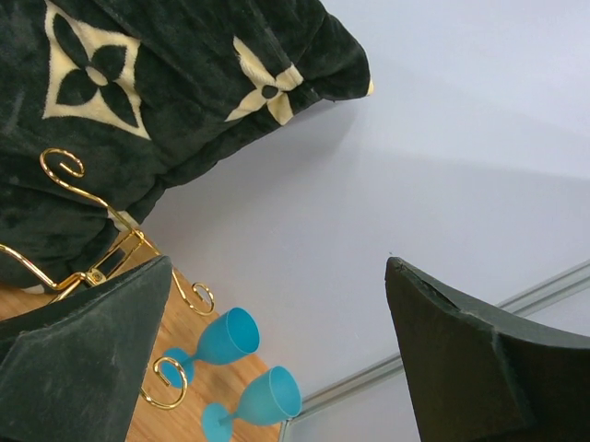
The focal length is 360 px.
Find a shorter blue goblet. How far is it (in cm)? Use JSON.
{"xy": [271, 400], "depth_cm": 56.9}
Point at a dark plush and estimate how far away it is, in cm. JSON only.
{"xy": [138, 87], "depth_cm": 40.0}
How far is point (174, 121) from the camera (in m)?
0.445
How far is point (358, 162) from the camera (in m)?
0.674
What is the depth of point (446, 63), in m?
0.596
